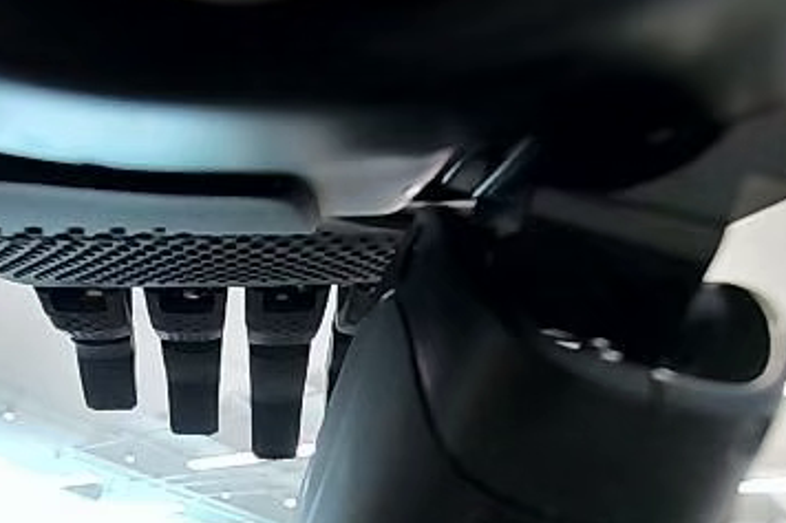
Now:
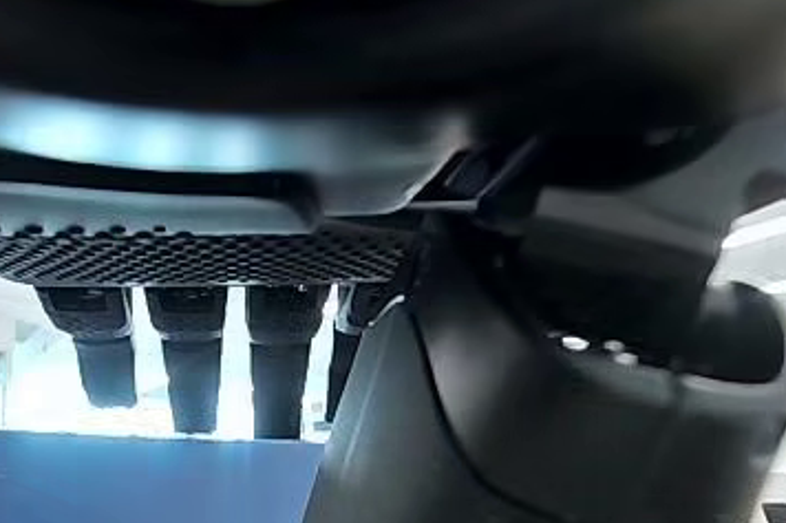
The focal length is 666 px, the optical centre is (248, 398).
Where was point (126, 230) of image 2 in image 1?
on the gripper
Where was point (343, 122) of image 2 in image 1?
on the gripper
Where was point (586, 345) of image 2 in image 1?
moved
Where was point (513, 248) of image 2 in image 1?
on the gripper
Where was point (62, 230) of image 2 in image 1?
on the gripper
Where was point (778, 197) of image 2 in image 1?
on the gripper
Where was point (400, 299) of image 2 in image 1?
on the gripper
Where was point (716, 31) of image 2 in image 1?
on the gripper
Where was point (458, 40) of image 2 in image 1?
on the gripper
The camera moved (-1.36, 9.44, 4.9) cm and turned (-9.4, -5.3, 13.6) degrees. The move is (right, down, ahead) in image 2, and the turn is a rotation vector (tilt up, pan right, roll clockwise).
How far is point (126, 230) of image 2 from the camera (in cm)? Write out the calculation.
Match in image 1: it moves with the camera, so can't triangulate
Depth ≈ 7.5 cm
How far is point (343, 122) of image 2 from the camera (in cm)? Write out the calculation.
Match in image 1: it moves with the camera, so can't triangulate
Depth ≈ 5.3 cm
